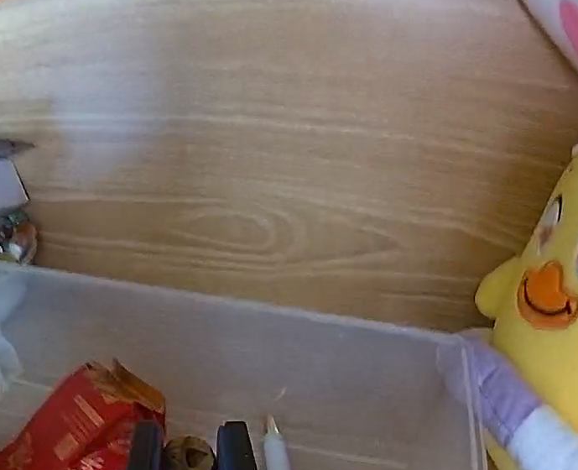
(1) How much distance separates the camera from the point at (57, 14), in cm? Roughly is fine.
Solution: Roughly 27 cm from the viewpoint.
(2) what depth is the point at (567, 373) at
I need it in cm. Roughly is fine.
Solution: Approximately 18 cm.
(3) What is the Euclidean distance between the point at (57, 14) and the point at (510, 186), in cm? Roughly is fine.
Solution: Straight line: 29 cm.
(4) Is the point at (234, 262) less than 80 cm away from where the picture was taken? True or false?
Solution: true
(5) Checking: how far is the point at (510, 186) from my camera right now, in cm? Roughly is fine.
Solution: Estimated at 29 cm.
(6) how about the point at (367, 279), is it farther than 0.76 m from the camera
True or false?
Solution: false
